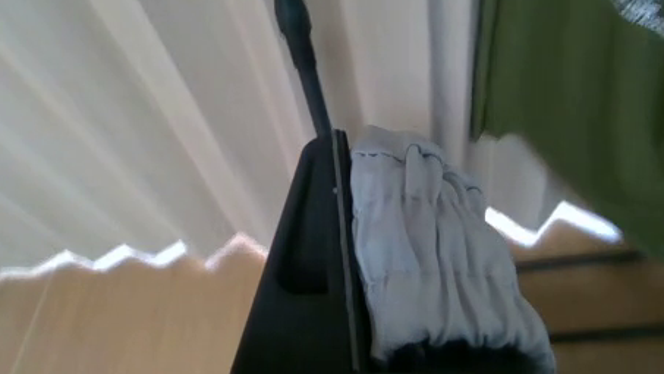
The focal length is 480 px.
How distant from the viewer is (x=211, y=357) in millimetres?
1242

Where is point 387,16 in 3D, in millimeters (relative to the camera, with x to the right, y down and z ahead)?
(86, -262, 727)

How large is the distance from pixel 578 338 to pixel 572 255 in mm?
200

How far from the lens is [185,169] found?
105.1cm

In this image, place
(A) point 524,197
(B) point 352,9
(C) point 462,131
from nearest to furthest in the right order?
(B) point 352,9 < (C) point 462,131 < (A) point 524,197

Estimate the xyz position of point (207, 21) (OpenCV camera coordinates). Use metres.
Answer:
(-0.194, -0.260, 0.730)

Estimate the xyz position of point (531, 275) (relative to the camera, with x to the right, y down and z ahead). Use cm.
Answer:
(48.5, 21.3, 117.9)

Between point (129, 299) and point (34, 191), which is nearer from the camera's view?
point (34, 191)

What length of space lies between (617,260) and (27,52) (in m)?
1.311

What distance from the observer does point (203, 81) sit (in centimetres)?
83.7

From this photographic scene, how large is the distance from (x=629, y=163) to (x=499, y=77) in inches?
9.29

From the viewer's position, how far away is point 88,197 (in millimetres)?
1127

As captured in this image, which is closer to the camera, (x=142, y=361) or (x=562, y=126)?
(x=562, y=126)

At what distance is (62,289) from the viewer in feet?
4.674

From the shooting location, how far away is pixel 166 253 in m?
1.378

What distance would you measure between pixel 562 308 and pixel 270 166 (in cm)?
74.7

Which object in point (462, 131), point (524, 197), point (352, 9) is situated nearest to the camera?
point (352, 9)

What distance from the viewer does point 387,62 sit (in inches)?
31.52

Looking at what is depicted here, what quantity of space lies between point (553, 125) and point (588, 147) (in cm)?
6.8

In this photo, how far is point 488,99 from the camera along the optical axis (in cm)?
84.3

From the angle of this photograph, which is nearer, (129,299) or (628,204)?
(628,204)

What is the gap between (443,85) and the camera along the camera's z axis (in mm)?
834

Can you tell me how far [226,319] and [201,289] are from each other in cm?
12.0
